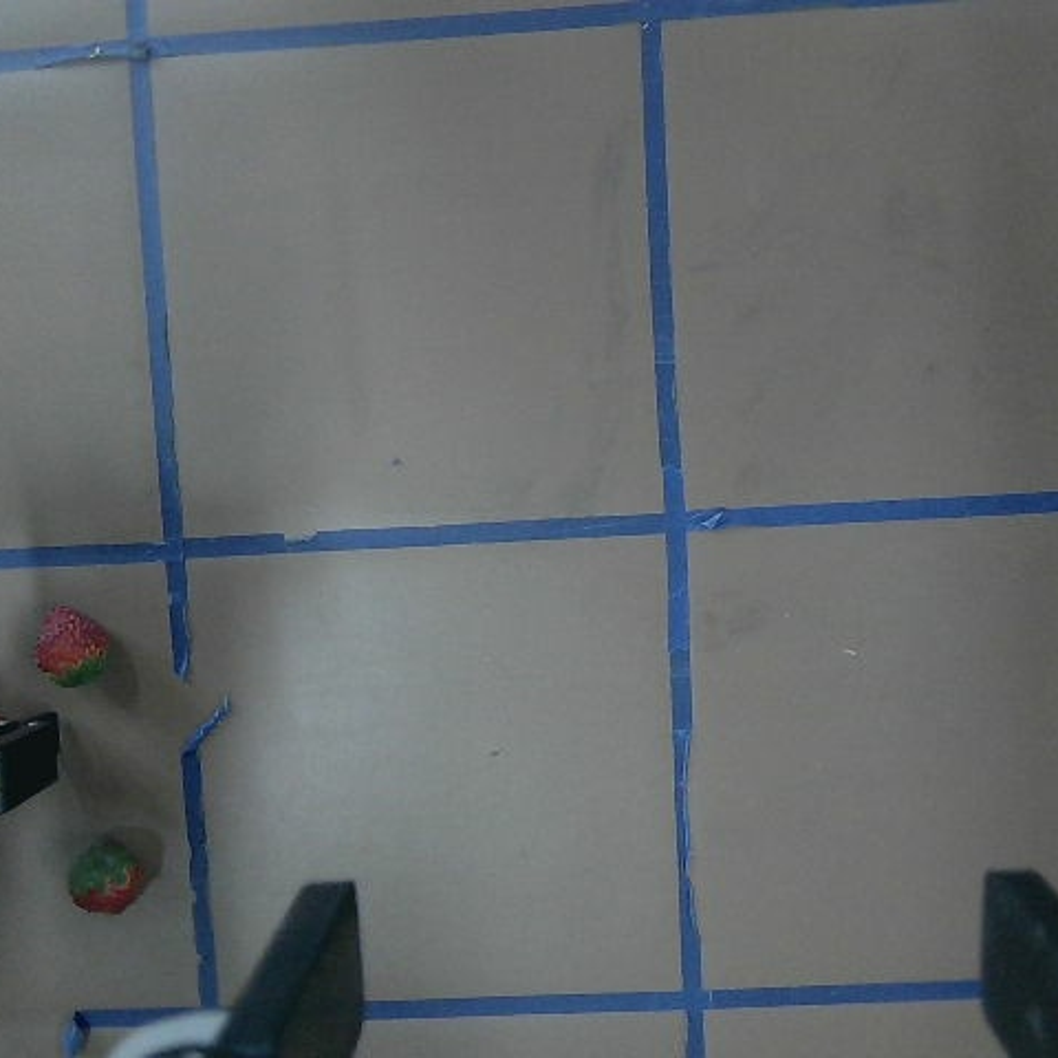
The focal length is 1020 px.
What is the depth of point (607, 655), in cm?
49.7
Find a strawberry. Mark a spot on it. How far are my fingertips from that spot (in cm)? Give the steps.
Where the fingertips would meet: at (665, 901), depth ≈ 16.0 cm
Strawberry: at (71, 651), depth ≈ 48.8 cm
Ahead = object depth − fingertip depth = 48.8 − 16.0 = 32.8 cm
Right of the fingertips ≈ -25.8 cm
Down from the fingertips ≈ -0.1 cm
Distance = √(ahead² + right² + down²) = √(32.8² + (-25.8)² + (-0.1)²) = 41.7 cm
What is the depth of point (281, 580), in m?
0.499
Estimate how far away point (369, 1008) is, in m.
0.516
